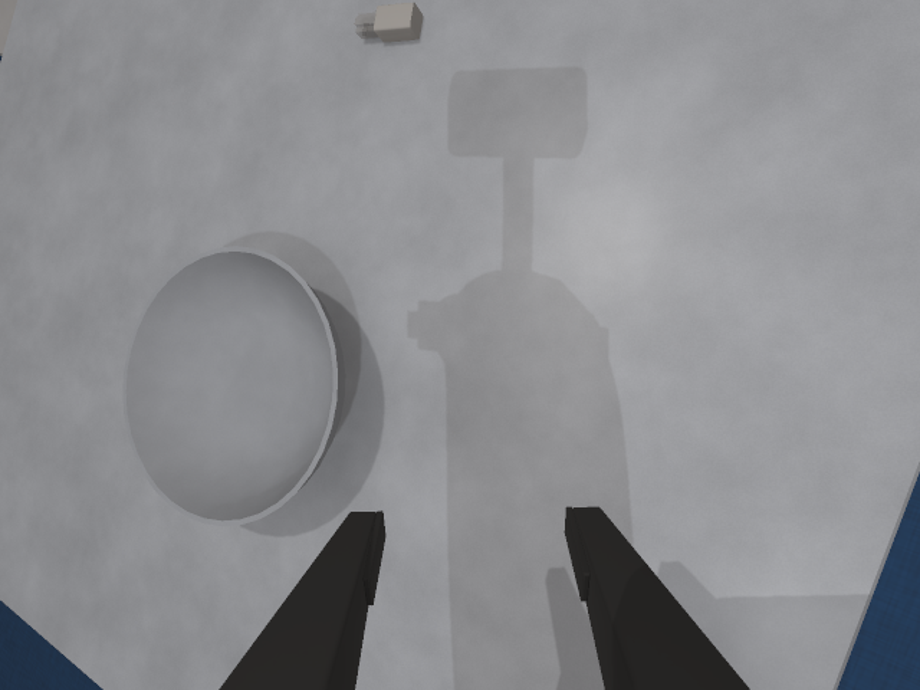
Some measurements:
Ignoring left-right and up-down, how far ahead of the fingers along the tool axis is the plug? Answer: 262mm.
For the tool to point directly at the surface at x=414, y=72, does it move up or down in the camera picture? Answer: Up.
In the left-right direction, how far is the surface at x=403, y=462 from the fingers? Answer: Left by 37mm.
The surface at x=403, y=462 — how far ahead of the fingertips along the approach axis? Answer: 150mm.
